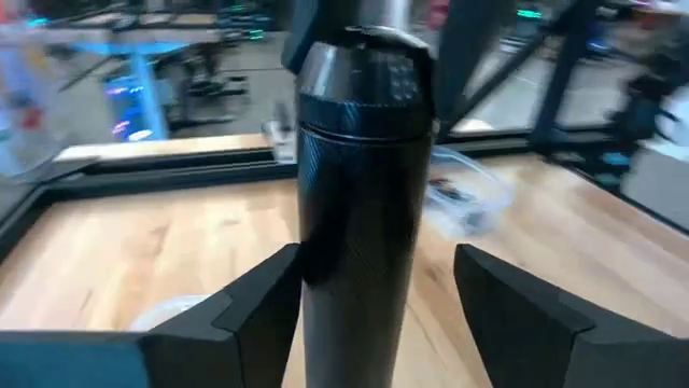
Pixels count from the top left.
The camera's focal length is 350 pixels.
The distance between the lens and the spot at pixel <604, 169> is 644 millimetres.
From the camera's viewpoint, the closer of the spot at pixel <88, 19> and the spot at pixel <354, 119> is the spot at pixel <354, 119>.
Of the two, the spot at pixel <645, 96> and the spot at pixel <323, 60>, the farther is the spot at pixel <645, 96>.
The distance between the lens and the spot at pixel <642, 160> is 664 millimetres.
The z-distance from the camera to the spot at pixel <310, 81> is 83 millimetres.
